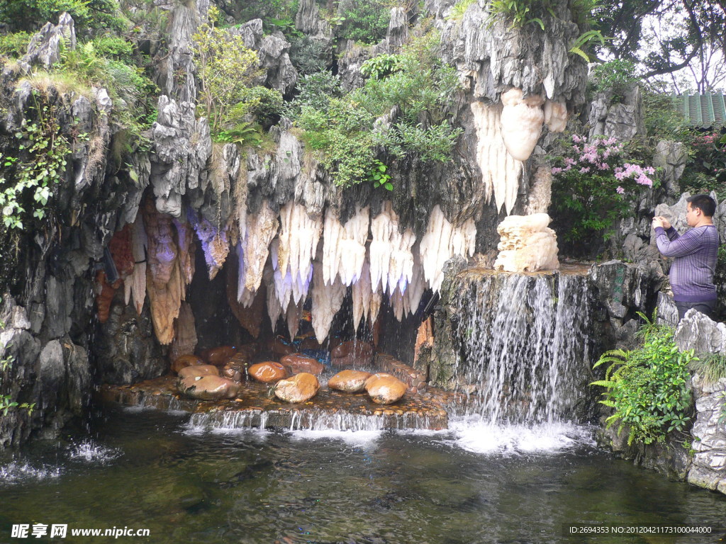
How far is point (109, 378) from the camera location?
1178 centimetres

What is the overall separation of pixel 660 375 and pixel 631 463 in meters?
1.62

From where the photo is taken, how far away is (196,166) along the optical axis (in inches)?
431

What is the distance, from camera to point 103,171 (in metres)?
9.29

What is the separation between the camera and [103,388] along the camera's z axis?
11.5m

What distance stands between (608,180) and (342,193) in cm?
684

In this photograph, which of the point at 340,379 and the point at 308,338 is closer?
the point at 340,379

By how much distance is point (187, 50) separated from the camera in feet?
43.7

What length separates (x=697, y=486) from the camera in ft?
25.1

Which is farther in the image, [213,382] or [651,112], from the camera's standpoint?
[651,112]

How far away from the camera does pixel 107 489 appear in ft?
23.5

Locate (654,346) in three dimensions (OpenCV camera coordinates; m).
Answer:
(4.93, 1.25, 8.62)

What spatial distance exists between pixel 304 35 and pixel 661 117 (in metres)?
11.4

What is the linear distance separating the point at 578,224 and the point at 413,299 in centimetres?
480

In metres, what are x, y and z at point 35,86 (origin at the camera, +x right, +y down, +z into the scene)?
(-5.64, -3.20, 8.77)

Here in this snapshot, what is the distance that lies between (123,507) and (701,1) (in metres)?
26.3

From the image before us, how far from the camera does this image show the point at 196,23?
1403cm

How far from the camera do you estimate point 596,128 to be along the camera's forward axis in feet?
47.2

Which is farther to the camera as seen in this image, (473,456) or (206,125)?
(206,125)

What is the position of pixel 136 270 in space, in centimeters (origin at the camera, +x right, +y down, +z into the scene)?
(-534, -3, 1201)

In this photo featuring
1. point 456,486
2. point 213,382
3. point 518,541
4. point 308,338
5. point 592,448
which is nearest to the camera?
point 518,541

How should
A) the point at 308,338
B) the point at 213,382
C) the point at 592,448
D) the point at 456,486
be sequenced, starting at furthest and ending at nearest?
the point at 308,338, the point at 213,382, the point at 592,448, the point at 456,486

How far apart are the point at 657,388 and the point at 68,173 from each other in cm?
1053
